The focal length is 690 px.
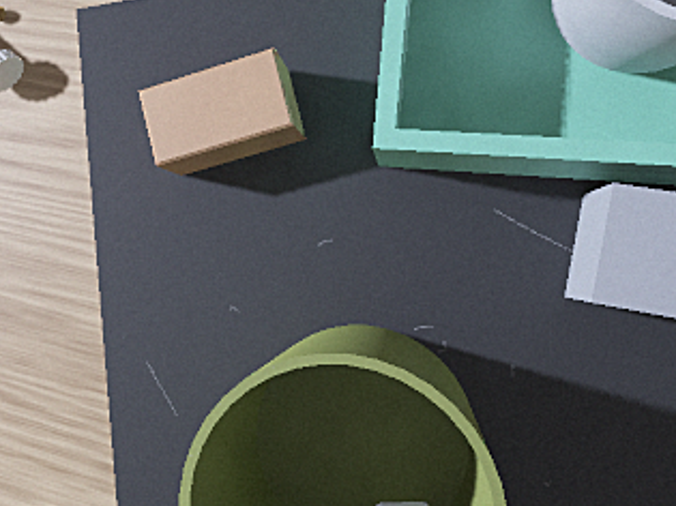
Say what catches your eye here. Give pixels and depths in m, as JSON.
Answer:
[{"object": "mug", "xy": [320, 494], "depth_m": 0.276}, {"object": "block", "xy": [222, 114], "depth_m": 0.255}, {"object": "cube", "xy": [657, 251], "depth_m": 0.232}, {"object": "tray", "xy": [544, 84], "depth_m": 0.271}]

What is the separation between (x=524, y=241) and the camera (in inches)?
10.79

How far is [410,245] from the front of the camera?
0.278m

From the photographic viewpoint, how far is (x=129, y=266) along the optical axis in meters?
0.290

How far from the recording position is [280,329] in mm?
283

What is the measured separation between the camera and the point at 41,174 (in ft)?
0.971

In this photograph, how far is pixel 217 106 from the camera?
255 mm

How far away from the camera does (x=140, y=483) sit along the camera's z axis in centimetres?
28.8
